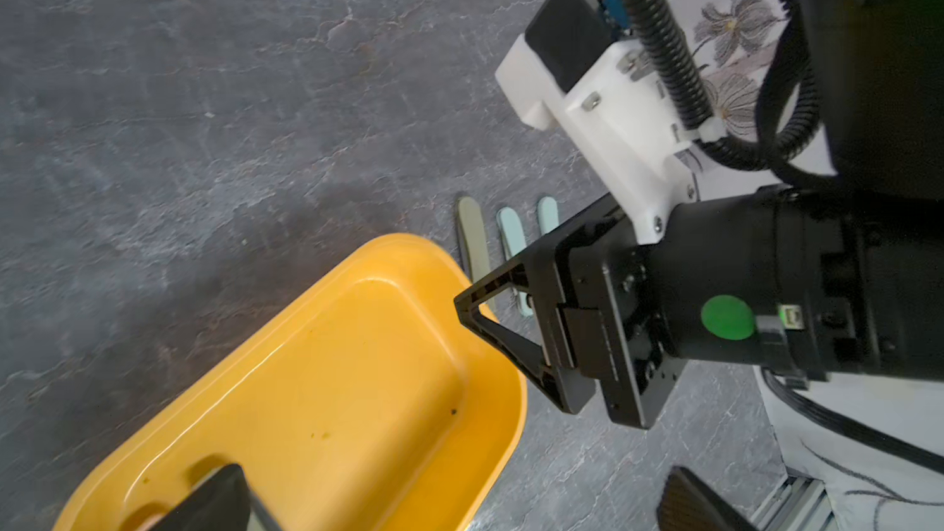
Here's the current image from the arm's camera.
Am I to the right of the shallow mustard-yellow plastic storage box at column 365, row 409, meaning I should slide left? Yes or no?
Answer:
Yes.
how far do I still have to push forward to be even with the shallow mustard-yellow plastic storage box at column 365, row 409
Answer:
Around 0.160 m to go.
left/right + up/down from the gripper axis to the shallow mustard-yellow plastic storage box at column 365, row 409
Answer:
You'd move 0.058 m left and 0.145 m down.
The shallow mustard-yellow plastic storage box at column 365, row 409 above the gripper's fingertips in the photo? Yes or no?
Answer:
Yes.
